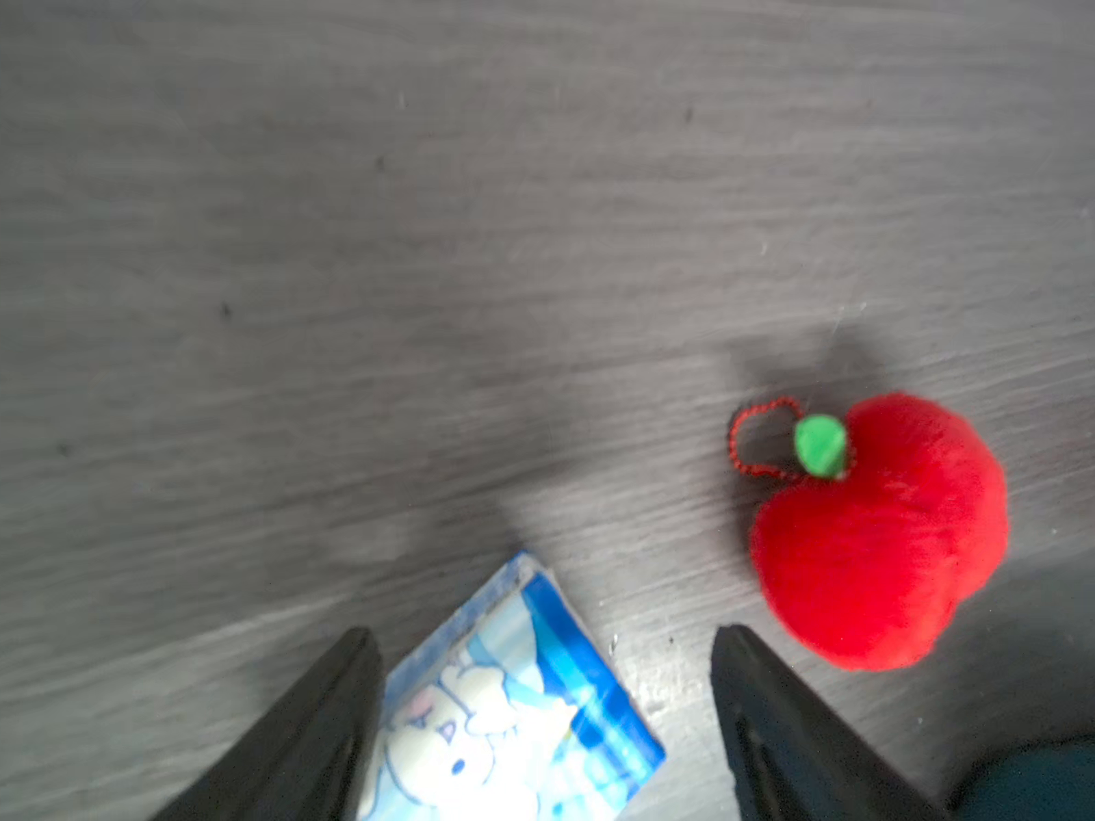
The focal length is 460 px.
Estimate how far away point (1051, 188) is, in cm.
17.9
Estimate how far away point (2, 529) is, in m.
0.092
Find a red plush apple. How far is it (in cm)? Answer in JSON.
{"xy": [879, 532], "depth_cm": 11.6}
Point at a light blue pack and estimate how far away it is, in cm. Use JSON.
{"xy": [508, 711], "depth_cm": 9.4}
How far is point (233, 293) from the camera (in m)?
0.102
